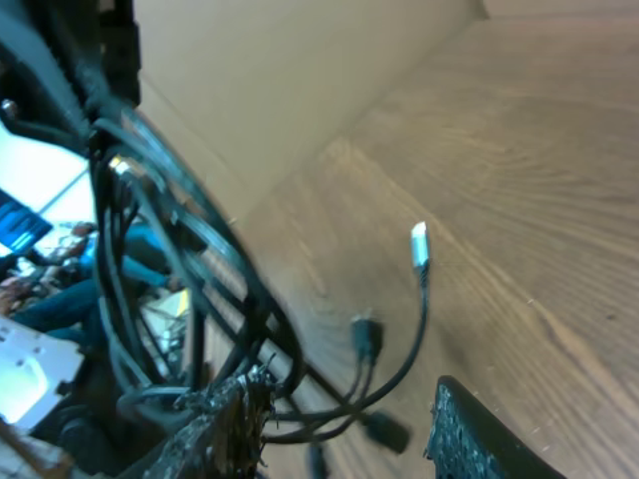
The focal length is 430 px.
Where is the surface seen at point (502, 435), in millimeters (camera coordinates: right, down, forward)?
(28, 30, 64)

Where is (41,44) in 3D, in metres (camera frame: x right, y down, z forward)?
(-0.111, -0.079, 0.181)

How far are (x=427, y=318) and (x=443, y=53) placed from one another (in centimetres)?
65.9

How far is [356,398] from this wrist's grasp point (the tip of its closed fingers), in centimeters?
32.1

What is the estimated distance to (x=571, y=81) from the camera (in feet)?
1.676

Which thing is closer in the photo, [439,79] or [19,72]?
[19,72]

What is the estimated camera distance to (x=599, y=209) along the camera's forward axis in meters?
0.357

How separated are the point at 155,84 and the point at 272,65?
22.4 centimetres

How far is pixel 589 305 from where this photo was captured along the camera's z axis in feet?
1.006

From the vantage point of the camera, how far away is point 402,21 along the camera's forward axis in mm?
869

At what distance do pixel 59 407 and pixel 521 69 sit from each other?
2.270 feet

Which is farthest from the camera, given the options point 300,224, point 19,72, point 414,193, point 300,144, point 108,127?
point 300,144

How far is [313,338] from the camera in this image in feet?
1.646

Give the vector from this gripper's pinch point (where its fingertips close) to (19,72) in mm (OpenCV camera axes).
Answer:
(-136, -107, 101)

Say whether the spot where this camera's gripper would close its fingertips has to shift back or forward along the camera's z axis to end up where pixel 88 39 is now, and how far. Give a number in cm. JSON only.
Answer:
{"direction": "forward", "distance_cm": 9.5}

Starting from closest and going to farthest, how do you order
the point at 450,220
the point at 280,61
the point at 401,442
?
the point at 401,442, the point at 450,220, the point at 280,61

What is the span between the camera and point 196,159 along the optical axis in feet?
2.977

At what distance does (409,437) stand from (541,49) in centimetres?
57.9

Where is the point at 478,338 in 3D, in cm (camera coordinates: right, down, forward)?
(13.3, 8.3, 35.2)

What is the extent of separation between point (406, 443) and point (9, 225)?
275.1cm

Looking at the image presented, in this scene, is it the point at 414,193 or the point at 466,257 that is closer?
the point at 466,257

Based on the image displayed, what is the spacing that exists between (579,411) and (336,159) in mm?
653

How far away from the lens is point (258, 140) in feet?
2.998

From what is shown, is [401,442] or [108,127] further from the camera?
[401,442]

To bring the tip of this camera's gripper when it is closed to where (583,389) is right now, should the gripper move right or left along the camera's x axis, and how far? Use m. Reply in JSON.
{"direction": "right", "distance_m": 0.167}

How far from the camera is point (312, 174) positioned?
34.22 inches

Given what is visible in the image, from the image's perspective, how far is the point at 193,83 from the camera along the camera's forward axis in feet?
2.787
